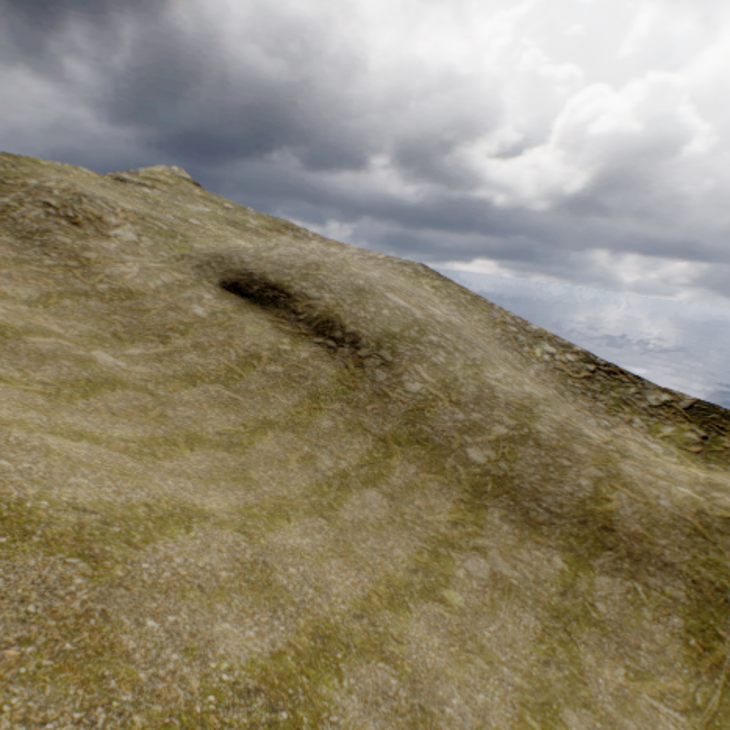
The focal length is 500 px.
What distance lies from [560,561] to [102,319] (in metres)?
16.5

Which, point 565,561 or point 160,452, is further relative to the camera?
point 565,561

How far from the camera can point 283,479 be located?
1251 centimetres

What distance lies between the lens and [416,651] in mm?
8323

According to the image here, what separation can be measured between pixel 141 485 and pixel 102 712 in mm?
4388

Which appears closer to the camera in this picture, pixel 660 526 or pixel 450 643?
pixel 450 643

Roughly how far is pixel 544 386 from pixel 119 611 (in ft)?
102

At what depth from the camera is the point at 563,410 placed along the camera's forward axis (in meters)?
22.7

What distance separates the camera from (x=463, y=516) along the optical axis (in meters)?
14.4

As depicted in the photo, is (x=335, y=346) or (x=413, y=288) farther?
(x=413, y=288)

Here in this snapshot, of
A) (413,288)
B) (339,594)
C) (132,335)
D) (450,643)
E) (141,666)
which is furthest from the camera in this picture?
(413,288)

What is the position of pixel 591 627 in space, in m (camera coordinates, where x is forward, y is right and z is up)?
(12.01, 5.29, -6.23)

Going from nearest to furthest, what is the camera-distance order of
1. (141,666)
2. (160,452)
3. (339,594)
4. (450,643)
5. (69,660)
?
(69,660), (141,666), (339,594), (450,643), (160,452)

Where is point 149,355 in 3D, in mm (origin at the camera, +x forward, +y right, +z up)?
(16174, -7276, 291)

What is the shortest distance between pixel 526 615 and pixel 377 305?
15493mm

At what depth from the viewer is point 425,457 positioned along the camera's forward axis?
16.3m

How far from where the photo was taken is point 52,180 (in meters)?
27.2

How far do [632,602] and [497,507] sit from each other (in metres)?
3.93

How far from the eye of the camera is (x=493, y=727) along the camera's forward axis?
24.6ft

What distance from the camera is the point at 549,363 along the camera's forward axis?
37655mm

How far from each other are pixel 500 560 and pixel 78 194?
2700 centimetres

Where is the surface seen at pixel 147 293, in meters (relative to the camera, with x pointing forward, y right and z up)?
(20.38, -9.16, 2.98)

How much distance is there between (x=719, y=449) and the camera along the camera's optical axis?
113 feet
